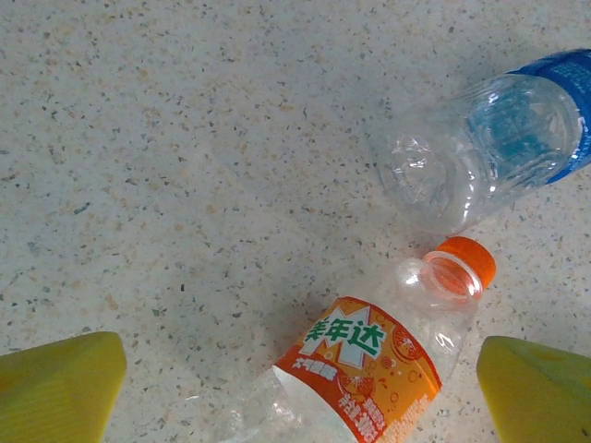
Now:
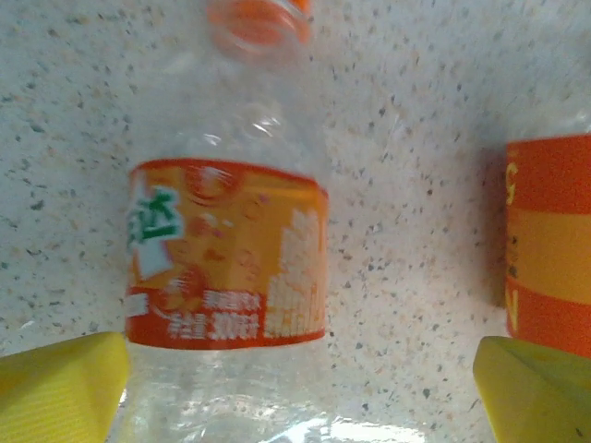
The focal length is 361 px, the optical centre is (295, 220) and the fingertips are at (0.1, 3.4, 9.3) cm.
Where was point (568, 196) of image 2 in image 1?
out of view
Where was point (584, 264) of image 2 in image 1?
out of view
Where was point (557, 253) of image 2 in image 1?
out of view
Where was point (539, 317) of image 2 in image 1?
out of view
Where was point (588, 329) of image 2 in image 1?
out of view
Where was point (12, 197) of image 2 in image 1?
[225, 303]
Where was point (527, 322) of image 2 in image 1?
out of view
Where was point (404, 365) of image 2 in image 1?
out of view
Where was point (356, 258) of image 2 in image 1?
[425, 432]
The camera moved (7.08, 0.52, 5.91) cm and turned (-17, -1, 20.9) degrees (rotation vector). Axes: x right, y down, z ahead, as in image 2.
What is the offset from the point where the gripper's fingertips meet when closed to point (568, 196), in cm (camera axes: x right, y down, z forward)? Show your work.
In image 1: out of view, so can't triangulate
Estimated depth ≈ 10.7 cm
Right of the camera = (x - centre x) · depth / focal length = (568 - 295) · 10.7 / 361 = 8.1 cm
Down from the camera = (y - centre y) · depth / focal length = (196 - 220) · 10.7 / 361 = -0.7 cm
From the fingertips = (right, down, depth) - fingertips = (8.1, -0.7, 10.7) - (0.1, 3.4, 9.3) = (8.0, -4.1, 1.4) cm
Between the fingers? no
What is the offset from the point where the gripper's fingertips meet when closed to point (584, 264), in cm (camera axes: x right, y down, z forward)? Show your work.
In image 1: out of view, so can't triangulate
Estimated depth ≈ 10.8 cm
Right of the camera ≈ 8.8 cm
Down from the camera ≈ 1.3 cm
From the fingertips = (right, down, depth) - fingertips = (8.8, 1.3, 10.8) - (0.1, 3.4, 9.3) = (8.7, -2.1, 1.5) cm
Between the fingers? no
